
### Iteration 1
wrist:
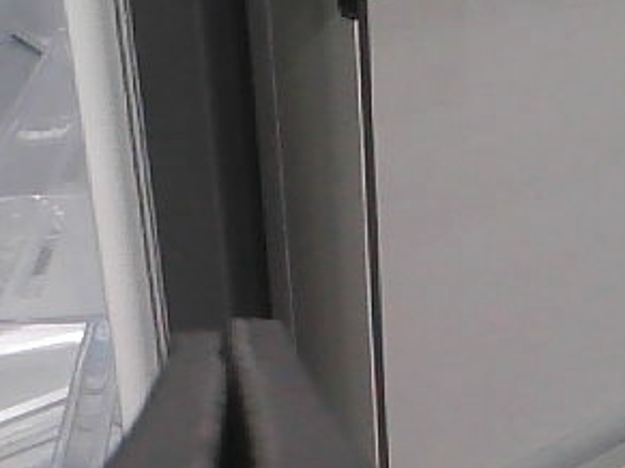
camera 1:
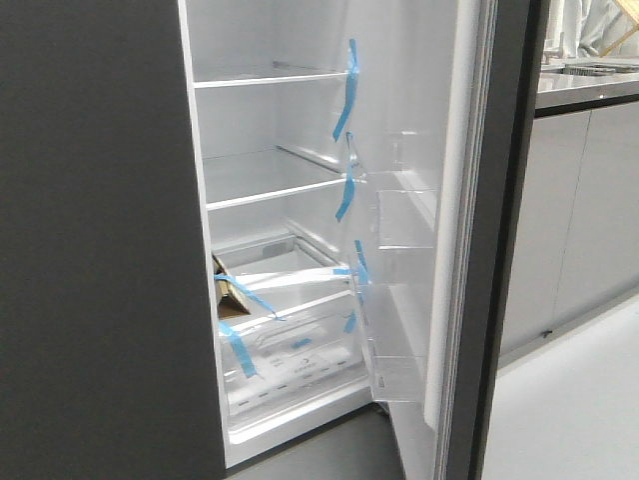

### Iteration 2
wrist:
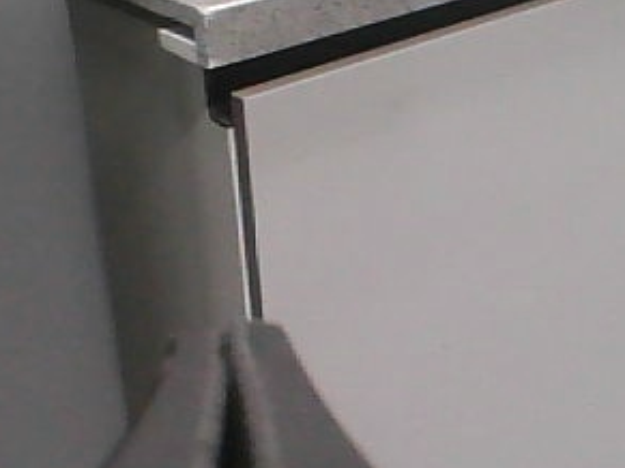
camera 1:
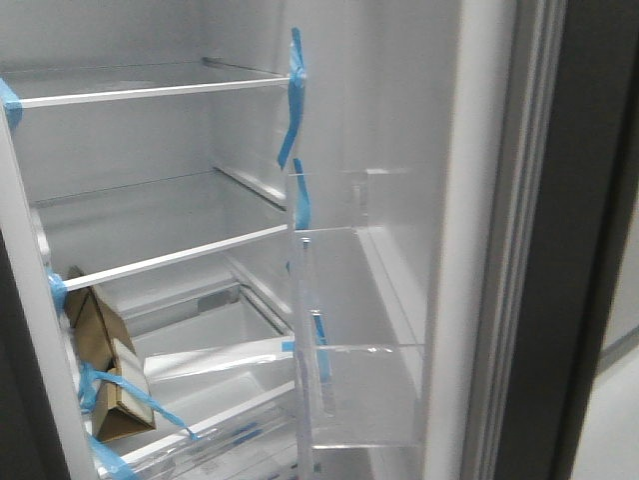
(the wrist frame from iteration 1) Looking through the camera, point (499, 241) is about 4.5 feet away.
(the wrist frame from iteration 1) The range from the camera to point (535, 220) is 4.6 feet.
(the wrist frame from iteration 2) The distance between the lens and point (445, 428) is 3.4 feet.
